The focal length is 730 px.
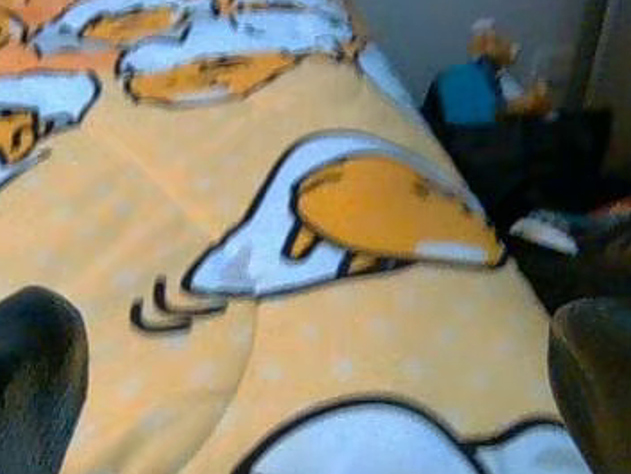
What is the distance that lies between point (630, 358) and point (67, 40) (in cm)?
67.5

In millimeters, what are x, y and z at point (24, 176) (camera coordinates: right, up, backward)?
(-178, 37, -435)

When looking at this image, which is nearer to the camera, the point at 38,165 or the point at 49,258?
the point at 49,258

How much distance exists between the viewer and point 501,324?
35.2 cm

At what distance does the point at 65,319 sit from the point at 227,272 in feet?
0.863

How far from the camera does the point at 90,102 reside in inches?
20.91

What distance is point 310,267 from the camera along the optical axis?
1.177ft

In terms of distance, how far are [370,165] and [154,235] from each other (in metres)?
0.141

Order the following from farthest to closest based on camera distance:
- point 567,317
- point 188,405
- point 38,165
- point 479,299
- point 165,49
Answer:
point 165,49 > point 38,165 > point 479,299 > point 188,405 > point 567,317

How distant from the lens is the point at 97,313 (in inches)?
13.07

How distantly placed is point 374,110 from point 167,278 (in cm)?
24.9

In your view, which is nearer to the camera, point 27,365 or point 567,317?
point 27,365

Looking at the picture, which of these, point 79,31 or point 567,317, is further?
point 79,31

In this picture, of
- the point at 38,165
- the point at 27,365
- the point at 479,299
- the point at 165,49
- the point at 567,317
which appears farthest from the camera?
the point at 165,49

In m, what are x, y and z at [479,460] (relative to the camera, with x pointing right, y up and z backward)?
(0.064, -0.087, -0.287)

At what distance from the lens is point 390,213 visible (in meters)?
0.404

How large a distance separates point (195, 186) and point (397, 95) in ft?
0.854

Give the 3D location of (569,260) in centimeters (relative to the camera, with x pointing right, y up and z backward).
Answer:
(32.0, -3.0, -94.8)

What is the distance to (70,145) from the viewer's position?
0.470 m

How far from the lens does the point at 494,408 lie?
12.07 inches

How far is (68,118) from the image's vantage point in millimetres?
507

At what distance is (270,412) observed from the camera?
28.9 centimetres
